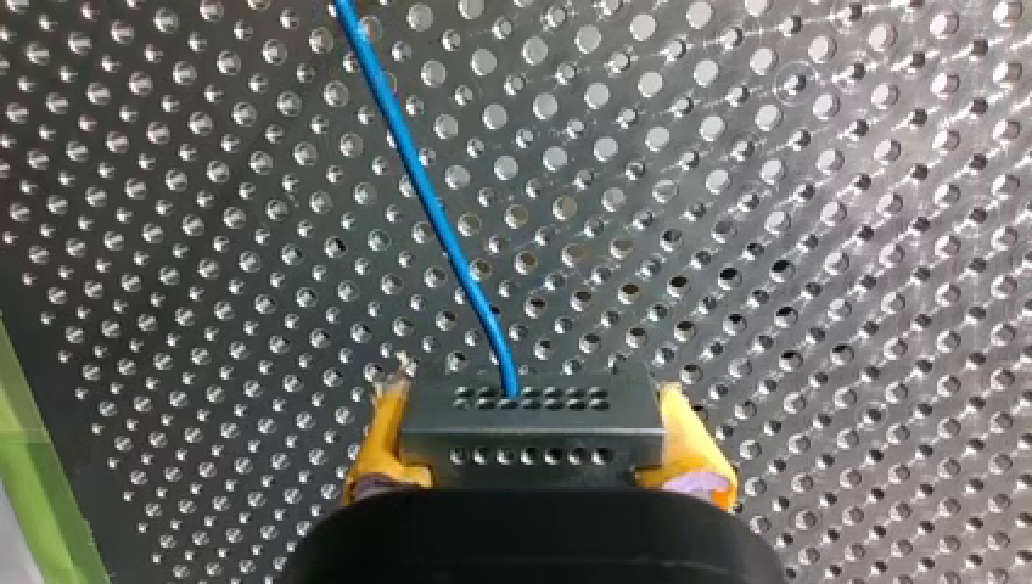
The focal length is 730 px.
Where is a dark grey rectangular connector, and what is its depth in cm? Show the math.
Position in the image: (568, 436)
Opposite edges: (402, 427), (660, 427)
Size in pixels = 660 - 402 = 258 px
Actual size: about 4.0 cm
Distance = focal length * actual size / size in pixels = 730 * 4.0 / 258 = 11.3 cm
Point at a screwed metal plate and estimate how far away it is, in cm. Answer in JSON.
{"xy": [728, 169], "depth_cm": 28.0}
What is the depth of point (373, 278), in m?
0.317
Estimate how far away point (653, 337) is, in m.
0.309
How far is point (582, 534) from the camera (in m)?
0.079
